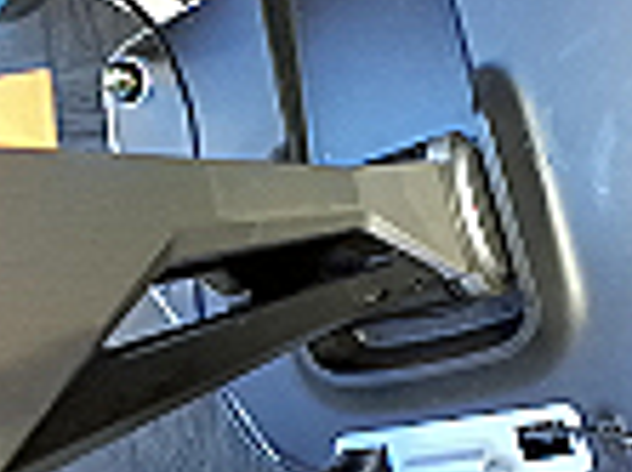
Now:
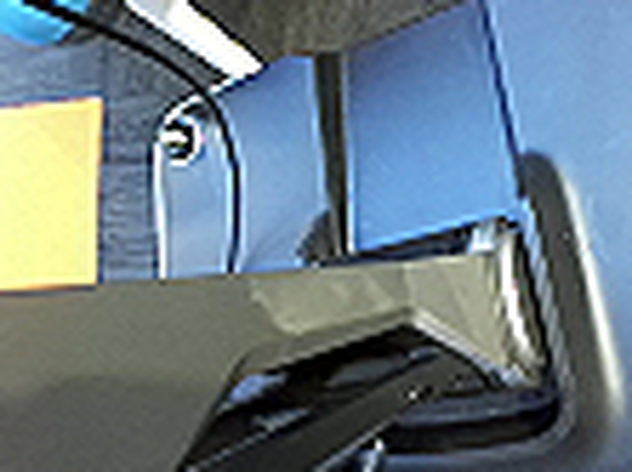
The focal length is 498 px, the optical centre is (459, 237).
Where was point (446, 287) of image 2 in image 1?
[401, 194]
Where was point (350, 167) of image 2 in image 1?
[305, 99]
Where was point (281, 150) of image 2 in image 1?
[234, 84]
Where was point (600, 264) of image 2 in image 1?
[558, 174]
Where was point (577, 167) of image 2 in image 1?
[532, 80]
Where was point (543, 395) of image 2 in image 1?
[510, 308]
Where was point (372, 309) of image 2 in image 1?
[320, 208]
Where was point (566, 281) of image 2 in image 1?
[526, 193]
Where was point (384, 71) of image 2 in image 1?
out of view
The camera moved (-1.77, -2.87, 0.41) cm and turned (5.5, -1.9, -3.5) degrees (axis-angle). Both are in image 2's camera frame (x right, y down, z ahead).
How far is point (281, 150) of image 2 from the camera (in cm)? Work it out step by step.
Same point in image 1: (234, 84)
Lens distortion: small
Corrected for the turn = (234, 84) rotated by (-5.5, 1.9, 3.5) degrees = (267, 124)
Shift in y = 124 - 150 = -26 px
Pixels from centre = 124 - 237 = -113 px
Depth = (focal length × move down - pixels from centre × move ahead) / shift = (498 × (-2.87) - (-113) × 0.41) / (-26) = (-1429.26 - (-46.33)) / (-26) = -1382.93 / (-26) = 53.2 cm
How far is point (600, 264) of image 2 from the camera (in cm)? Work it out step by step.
Same point in image 1: (558, 174)
Lens distortion: small
Corrected for the turn = (558, 174) rotated by (-5.5, 1.9, 3.5) degrees = (577, 228)
Shift in y = 228 - 264 = -36 px
Pixels from centre = 228 - 237 = -9 px
Depth = (focal length × move down - pixels from centre × move ahead) / shift = (498 × (-2.87) - (-9) × 0.41) / (-36) = (-1429.26 - (-3.69)) / (-36) = -1425.57 / (-36) = 39.6 cm
